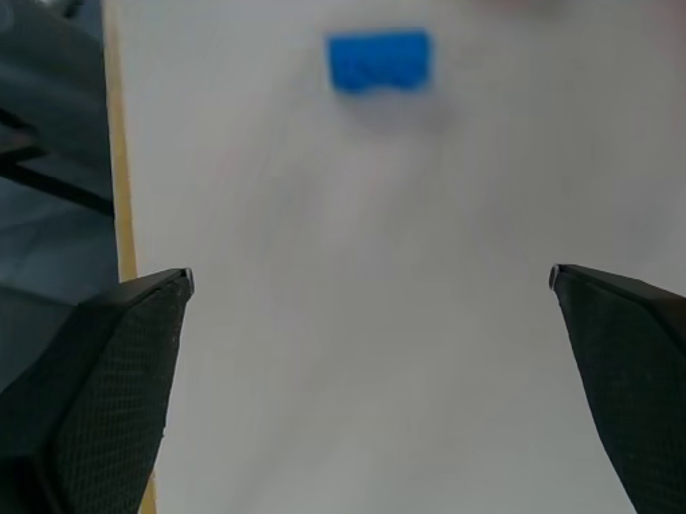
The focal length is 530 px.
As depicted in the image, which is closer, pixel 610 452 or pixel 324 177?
pixel 610 452

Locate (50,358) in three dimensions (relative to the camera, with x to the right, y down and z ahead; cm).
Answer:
(-3.6, 1.3, 6.6)

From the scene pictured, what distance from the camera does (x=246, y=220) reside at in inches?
6.76

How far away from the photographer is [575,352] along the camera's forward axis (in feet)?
0.314

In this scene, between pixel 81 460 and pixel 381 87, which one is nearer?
pixel 81 460

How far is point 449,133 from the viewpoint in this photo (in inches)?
6.89

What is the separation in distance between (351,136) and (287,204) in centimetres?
3.2

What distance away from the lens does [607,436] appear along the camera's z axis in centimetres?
8.3

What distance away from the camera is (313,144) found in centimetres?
17.8

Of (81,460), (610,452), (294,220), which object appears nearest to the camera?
(81,460)

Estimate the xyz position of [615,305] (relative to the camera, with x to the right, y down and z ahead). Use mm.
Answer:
(42, 7, 82)

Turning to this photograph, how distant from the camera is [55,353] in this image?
67mm

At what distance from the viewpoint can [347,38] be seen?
17.2cm

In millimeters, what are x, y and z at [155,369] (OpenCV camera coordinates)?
(-29, 17, 83)

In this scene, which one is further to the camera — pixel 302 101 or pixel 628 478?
pixel 302 101

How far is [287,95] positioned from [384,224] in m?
0.059

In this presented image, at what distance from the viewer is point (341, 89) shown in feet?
0.599

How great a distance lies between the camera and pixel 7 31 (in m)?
0.368

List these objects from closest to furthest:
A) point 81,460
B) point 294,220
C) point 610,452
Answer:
point 81,460 < point 610,452 < point 294,220

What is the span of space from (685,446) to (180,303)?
8.1 centimetres

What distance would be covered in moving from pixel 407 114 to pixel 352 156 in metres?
0.024
